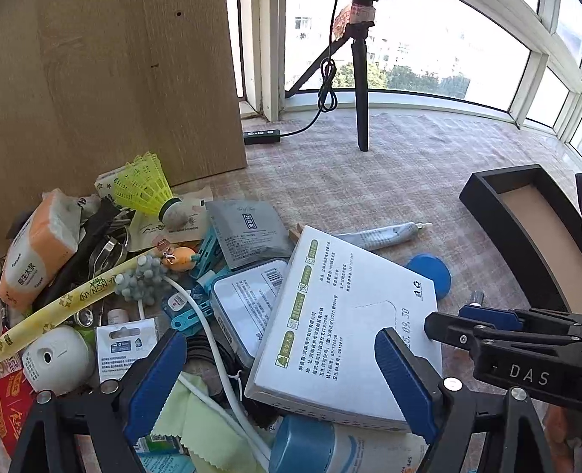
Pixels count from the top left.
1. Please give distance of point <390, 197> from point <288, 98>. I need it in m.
0.253 m
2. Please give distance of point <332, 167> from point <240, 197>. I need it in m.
0.125 m
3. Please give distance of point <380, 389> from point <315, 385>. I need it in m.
0.039 m
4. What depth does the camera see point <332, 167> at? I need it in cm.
32.6 cm
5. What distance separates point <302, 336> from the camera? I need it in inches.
5.0 in
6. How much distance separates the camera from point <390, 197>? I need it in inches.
11.7 in
